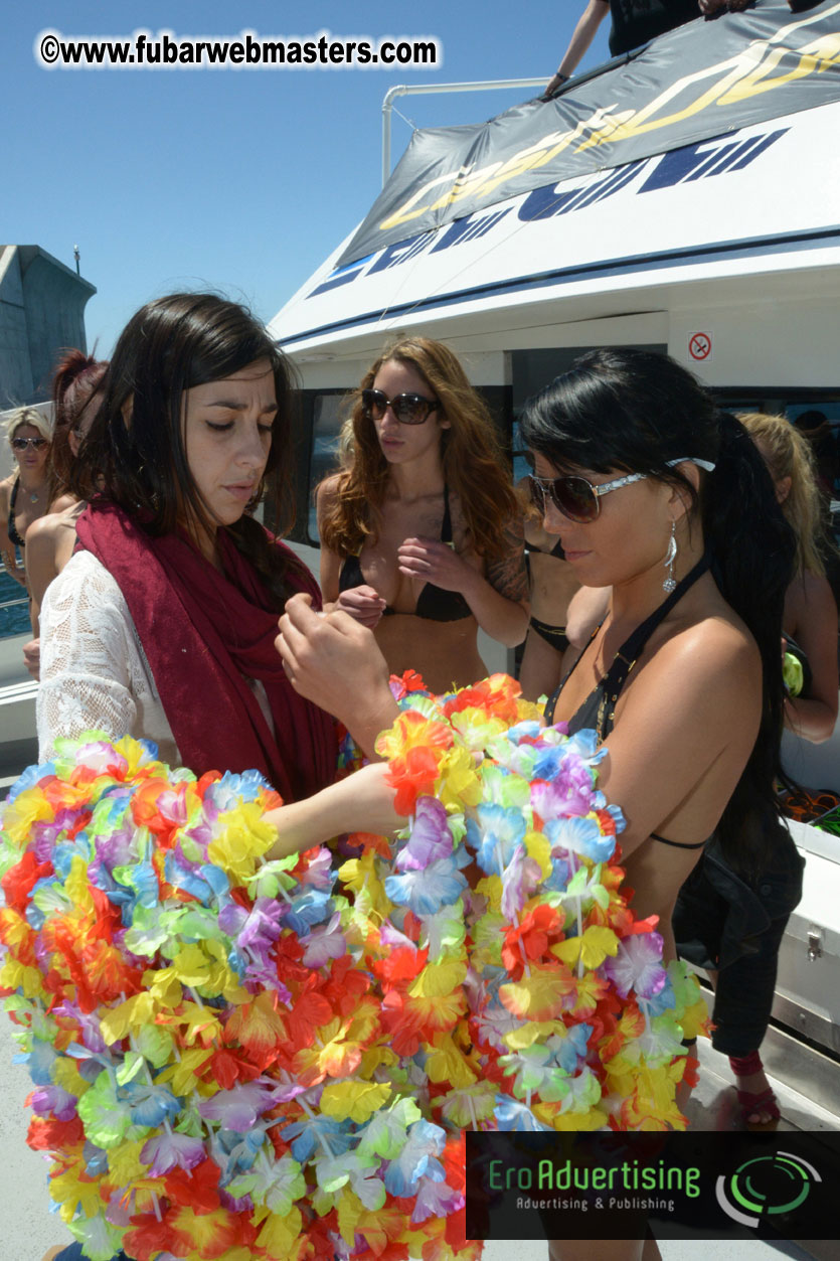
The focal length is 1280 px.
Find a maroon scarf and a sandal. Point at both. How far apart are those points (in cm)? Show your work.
Maroon scarf: pixel (214, 653), depth ≈ 145.3 cm
Sandal: pixel (756, 1097), depth ≈ 208.8 cm
Difference in the image plane ≈ 107.0 cm
Depth difference = 208.8 - 145.3 = 63.5 cm
Total distance = √(difference in the image plane² + depth difference²) = √(107.0² + 63.5²) = 124.4 cm
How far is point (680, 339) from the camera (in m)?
2.61
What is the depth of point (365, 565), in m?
2.40
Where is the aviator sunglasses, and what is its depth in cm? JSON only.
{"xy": [585, 492], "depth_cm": 145.5}
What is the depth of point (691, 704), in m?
1.37
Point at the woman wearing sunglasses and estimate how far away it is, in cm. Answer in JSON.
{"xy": [669, 608], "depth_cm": 146.7}
